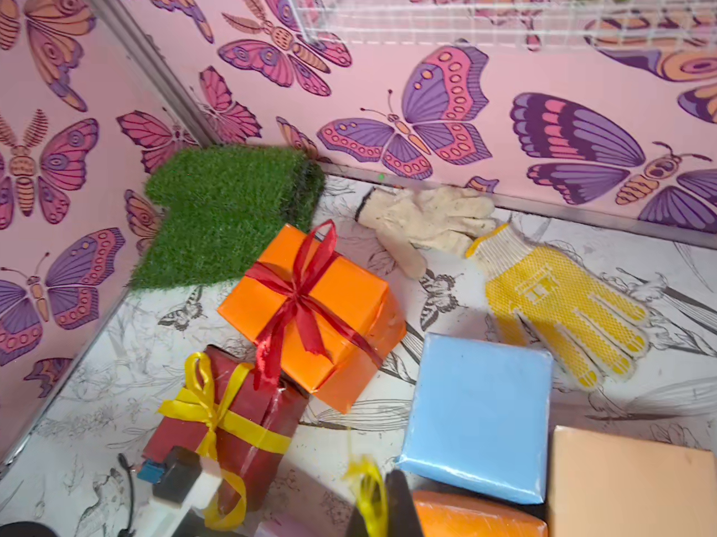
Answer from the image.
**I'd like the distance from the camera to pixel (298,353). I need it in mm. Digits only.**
409

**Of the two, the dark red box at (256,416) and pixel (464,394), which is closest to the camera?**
pixel (464,394)

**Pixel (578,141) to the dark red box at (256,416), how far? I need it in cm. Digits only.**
49.4

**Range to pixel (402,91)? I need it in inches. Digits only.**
20.4

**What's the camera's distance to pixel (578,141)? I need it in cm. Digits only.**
45.1

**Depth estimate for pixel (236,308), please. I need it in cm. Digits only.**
46.6

